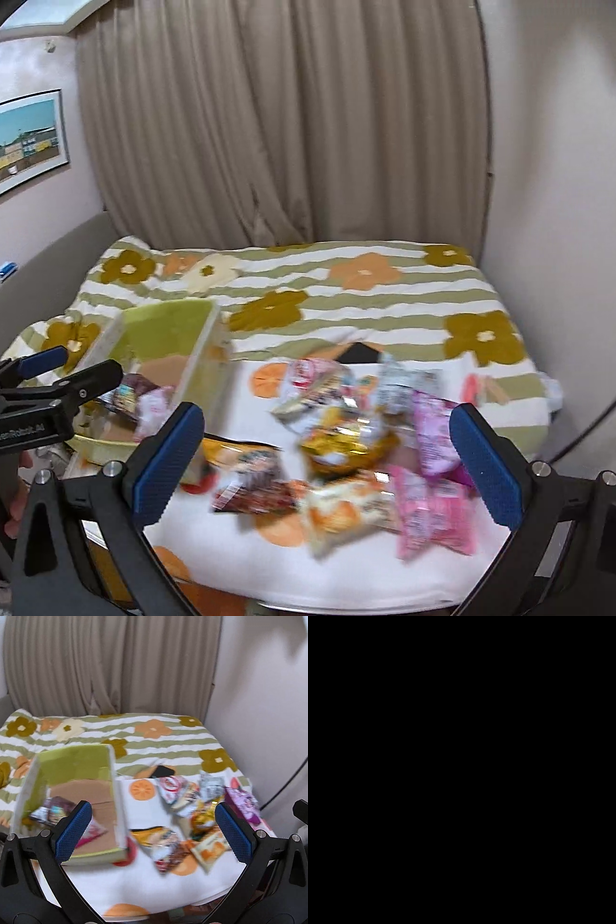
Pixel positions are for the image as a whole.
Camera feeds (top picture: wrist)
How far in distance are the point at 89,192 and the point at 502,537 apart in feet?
7.255

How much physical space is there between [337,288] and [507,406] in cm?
72.8

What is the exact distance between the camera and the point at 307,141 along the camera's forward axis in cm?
128.8

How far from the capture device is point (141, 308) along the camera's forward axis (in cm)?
54.7

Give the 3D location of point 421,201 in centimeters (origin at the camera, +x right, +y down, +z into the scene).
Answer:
(58.9, -57.5, 138.0)

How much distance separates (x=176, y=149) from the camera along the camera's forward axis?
1320mm

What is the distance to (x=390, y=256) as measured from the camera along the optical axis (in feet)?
4.105

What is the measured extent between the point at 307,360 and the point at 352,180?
118.2 centimetres

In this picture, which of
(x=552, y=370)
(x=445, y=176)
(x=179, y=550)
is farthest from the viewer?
(x=445, y=176)

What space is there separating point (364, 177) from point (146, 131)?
126.2 cm

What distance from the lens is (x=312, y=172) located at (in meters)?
1.391

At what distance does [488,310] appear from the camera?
858 mm

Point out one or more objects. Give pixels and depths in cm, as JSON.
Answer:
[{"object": "black phone", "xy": [360, 353], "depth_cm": 81.3}, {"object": "box", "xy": [168, 327], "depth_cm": 57.3}]

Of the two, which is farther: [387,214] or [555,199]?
[387,214]

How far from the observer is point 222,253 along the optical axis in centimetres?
142.2

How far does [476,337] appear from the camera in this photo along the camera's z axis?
77.7cm

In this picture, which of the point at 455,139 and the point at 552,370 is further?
the point at 455,139

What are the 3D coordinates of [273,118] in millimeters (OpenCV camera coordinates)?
(-178, -926, 1189)
